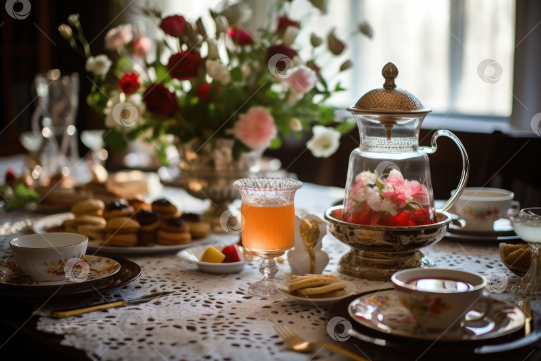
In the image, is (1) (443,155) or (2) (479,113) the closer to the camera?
(1) (443,155)

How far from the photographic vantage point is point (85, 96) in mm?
5410

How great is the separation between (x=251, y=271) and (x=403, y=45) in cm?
305

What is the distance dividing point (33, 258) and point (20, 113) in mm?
4186

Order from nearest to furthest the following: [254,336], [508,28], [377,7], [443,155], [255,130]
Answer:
[254,336], [255,130], [443,155], [508,28], [377,7]

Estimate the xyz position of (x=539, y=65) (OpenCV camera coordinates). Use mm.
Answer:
(1316, -559, 2842)

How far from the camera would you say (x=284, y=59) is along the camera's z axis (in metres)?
1.51

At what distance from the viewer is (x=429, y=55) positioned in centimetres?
376

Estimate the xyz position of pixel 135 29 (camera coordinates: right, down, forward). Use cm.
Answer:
(-38, -43, 165)

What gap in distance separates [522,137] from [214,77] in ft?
3.56

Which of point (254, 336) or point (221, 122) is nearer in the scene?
point (254, 336)

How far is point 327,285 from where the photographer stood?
3.27ft

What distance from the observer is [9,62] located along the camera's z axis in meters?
4.81

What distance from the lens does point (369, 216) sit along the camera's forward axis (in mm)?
1144

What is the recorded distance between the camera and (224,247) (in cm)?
128

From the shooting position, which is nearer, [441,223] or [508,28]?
[441,223]

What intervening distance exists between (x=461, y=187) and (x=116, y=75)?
963mm

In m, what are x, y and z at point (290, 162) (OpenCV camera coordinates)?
(0.12, -0.10, 3.29)

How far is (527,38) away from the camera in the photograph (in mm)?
2852

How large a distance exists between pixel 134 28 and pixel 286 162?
172 centimetres

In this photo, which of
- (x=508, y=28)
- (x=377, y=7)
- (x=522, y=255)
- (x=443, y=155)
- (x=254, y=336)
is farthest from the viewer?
(x=377, y=7)

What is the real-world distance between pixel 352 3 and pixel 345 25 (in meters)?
0.16

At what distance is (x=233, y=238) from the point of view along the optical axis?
1.49m
